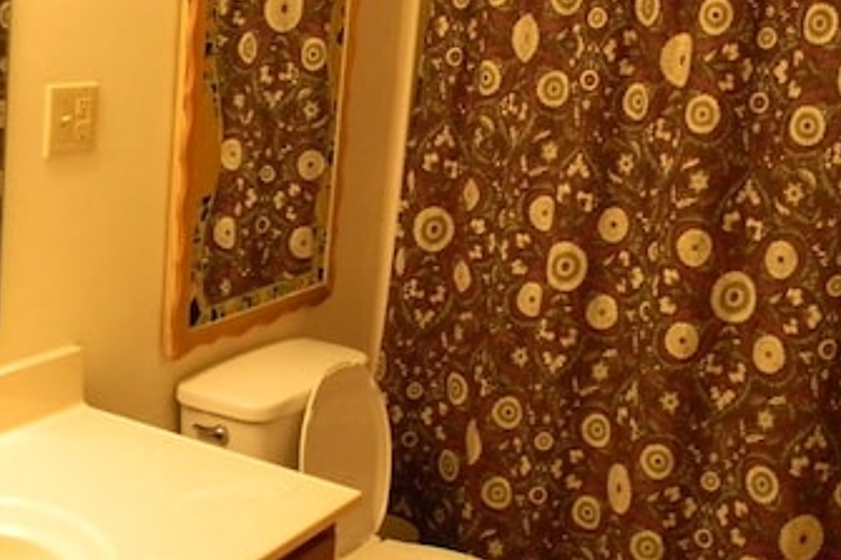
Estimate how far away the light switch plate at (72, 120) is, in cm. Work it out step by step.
Edges: (73, 82), (73, 155)
Real span ≈ 10.5 cm
Apparent span = 155 − 82 = 73 px
Focal length ≈ 1190 px
Depth = focal length × real span / apparent span = 1190 × 10.5 / 73 = 171.2 cm
